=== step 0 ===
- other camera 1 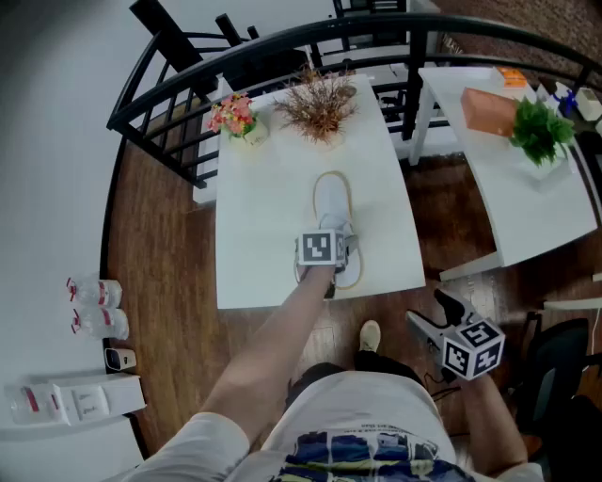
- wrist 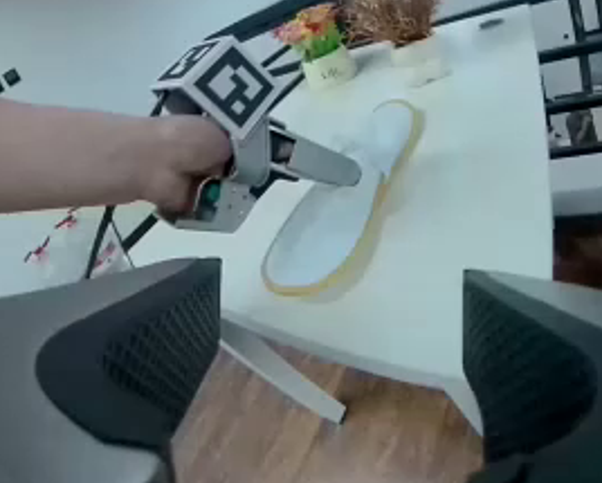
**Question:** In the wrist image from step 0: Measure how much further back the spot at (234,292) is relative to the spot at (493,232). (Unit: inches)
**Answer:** 5.7 inches.

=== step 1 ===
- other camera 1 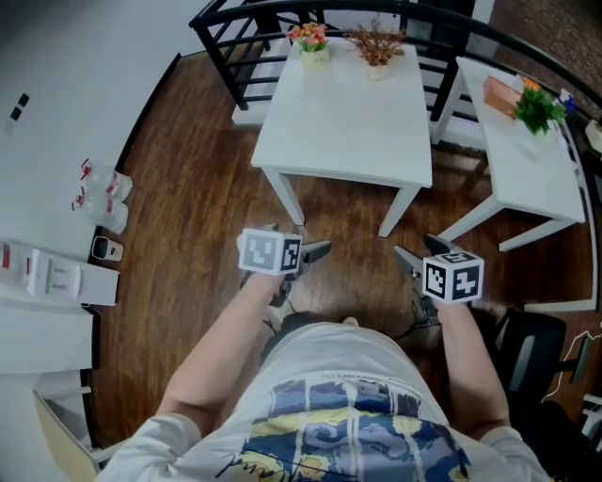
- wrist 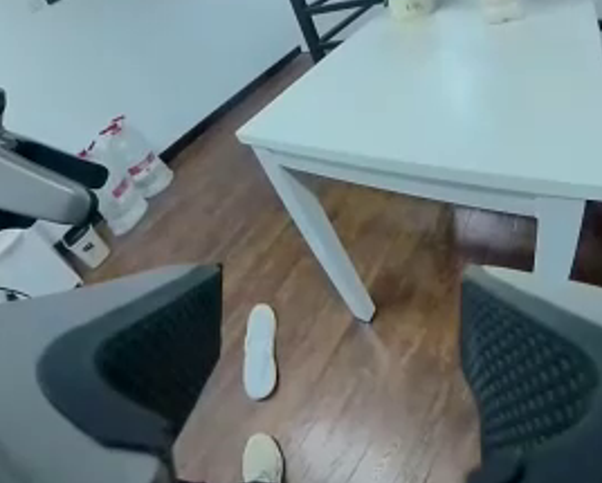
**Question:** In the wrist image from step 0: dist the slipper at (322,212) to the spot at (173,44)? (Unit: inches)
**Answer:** 113.3 inches.

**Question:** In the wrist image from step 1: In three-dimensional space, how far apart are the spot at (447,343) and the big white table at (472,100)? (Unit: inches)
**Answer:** 31.0 inches.

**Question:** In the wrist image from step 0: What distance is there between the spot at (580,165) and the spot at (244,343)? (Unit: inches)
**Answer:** 50.2 inches.

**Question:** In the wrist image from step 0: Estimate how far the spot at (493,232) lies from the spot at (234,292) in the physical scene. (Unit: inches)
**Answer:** 12.2 inches.

